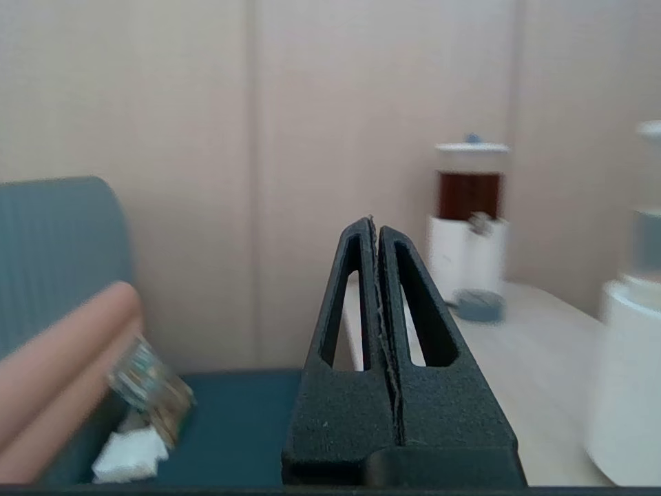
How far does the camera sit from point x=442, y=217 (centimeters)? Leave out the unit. 128.8
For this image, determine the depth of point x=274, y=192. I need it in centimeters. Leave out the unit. 145.0
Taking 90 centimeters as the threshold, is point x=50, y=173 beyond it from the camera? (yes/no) yes
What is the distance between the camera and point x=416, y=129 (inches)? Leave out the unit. 57.4
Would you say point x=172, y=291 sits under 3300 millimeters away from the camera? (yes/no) yes
